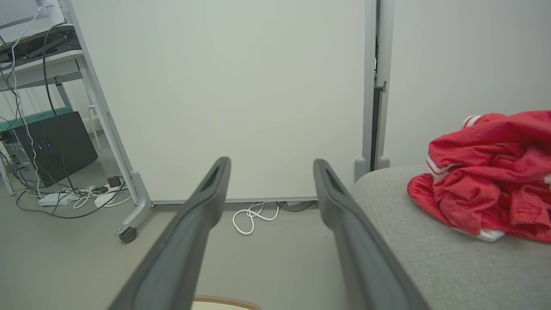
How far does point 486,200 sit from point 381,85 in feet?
1.662

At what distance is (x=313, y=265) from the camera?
0.657m

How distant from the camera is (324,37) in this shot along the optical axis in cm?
61.9

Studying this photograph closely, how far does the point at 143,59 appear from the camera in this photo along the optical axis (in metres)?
0.719

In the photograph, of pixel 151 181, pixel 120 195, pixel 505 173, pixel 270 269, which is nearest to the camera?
pixel 505 173

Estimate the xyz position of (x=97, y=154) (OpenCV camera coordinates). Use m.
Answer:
(-1.770, 0.005, 2.085)

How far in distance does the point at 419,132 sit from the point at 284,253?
2.001 ft

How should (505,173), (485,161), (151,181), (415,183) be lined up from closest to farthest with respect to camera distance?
(505,173)
(485,161)
(415,183)
(151,181)

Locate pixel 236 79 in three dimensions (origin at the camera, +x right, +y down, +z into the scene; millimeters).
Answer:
(-121, -250, 705)

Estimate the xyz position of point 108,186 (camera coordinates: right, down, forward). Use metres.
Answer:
(-1.030, 0.200, 1.297)

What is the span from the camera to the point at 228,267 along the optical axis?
2.264 feet

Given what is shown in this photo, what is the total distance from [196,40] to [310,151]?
0.535 metres

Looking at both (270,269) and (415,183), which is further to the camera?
(270,269)

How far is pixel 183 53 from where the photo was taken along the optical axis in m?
0.694

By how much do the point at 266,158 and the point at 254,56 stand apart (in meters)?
0.359

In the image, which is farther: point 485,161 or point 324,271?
point 324,271

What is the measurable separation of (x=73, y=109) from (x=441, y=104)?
259.9 cm

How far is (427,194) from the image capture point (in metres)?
0.318

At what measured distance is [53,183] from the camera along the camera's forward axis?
150.2cm

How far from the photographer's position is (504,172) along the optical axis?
0.740 feet

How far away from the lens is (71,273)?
2.410ft

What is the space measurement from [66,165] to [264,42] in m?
1.945

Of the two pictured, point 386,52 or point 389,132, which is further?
point 389,132
